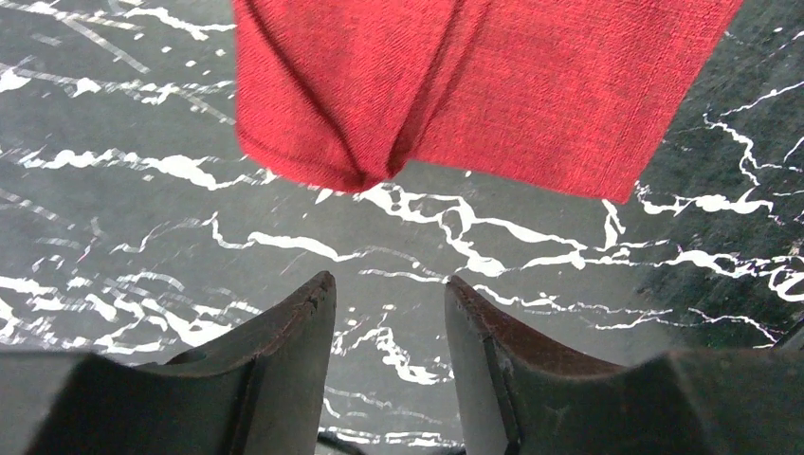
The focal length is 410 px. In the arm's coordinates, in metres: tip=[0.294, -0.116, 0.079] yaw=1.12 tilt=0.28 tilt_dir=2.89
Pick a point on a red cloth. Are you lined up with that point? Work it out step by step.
Red cloth: at (526, 90)
Going straight down, the gripper lands at: (396, 193)
Offset right in the picture ≈ 0.052 m
Offset up in the picture ≈ 0.054 m
Picture right, in the arm's axes = (cos(yaw), sin(yaw)) = (cos(1.12), sin(1.12)) = (0.436, 0.900)
Picture up, in the arm's axes = (-sin(yaw), cos(yaw)) = (-0.900, 0.436)
Move = offset right × picture right + offset up × picture up = 0.052 × (0.436, 0.900) + 0.054 × (-0.900, 0.436) = (-0.026, 0.070) m
Goal = tip + move = (0.294, -0.116) + (-0.026, 0.070) = (0.268, -0.046) m
Length of the move = √((-0.026)² + 0.070²) = 0.075 m
Lined up (within 0.02 m)? 0.075 ≥ 0.02, so no
